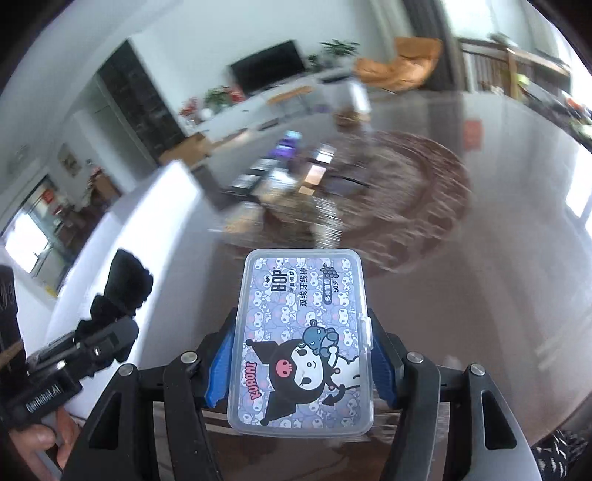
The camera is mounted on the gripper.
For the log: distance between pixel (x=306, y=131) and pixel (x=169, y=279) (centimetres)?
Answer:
~42.5 cm
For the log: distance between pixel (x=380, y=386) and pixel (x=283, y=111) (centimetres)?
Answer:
~293.1 cm
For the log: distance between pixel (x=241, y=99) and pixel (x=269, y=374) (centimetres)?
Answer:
~314.6 cm
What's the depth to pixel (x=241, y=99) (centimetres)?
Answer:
Pixel (x=241, y=99) sits about 236.2 cm away.
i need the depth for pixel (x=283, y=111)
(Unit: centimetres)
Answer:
I'd estimate 237.9 cm.
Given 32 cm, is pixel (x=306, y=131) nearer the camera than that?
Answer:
No
